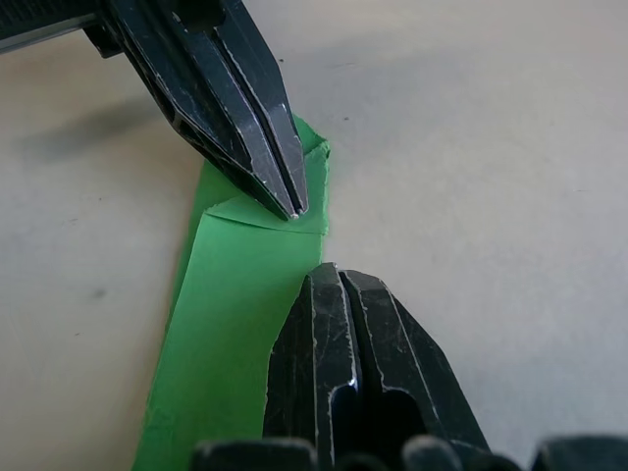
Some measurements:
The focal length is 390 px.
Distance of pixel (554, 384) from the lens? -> around 90 mm
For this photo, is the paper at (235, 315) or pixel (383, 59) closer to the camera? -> the paper at (235, 315)
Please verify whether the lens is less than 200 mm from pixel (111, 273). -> yes
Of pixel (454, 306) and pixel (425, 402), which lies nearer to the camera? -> pixel (425, 402)
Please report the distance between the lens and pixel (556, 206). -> around 115 mm
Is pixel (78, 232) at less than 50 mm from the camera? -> no
